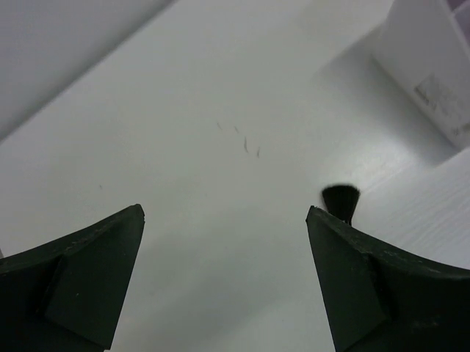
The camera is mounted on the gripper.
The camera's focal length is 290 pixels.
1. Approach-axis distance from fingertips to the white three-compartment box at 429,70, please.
About 5.8 inches.
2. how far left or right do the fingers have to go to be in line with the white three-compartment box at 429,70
Right by 6.9 inches.
